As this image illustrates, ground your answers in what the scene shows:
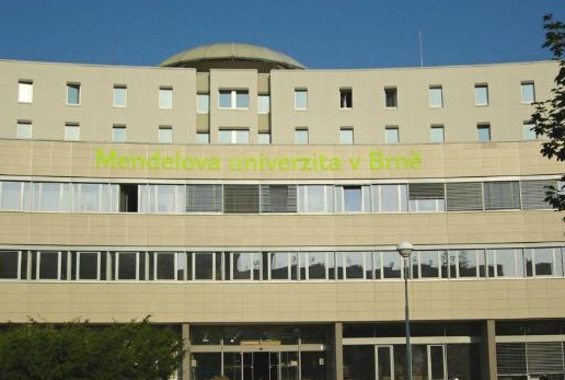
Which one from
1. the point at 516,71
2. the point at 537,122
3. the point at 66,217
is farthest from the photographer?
the point at 516,71

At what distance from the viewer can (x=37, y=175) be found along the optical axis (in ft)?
131

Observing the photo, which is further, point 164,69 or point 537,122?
point 164,69

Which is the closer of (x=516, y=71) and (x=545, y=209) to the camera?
(x=545, y=209)

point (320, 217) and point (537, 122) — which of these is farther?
point (320, 217)

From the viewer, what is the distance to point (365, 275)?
40.8 metres

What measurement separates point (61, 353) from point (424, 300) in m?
18.6

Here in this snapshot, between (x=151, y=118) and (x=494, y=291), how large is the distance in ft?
75.0

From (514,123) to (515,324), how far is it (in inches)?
561

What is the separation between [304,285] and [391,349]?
589 centimetres

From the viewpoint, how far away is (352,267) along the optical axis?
40.9m

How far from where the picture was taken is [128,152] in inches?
1609

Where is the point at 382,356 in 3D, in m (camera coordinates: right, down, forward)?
(5.19, 8.62, 41.78)

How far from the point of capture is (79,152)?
133 ft

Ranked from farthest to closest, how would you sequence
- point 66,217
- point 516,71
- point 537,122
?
1. point 516,71
2. point 66,217
3. point 537,122

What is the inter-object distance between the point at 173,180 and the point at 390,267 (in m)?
11.7

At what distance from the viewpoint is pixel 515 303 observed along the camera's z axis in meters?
40.6

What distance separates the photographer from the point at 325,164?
41.8 metres

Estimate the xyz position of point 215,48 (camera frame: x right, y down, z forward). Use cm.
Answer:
(-503, -1048, 6177)

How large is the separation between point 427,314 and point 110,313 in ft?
51.5

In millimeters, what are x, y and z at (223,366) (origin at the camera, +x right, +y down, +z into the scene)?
(-2980, 8958, 40937)

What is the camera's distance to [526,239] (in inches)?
1621

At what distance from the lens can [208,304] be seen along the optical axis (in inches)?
1570
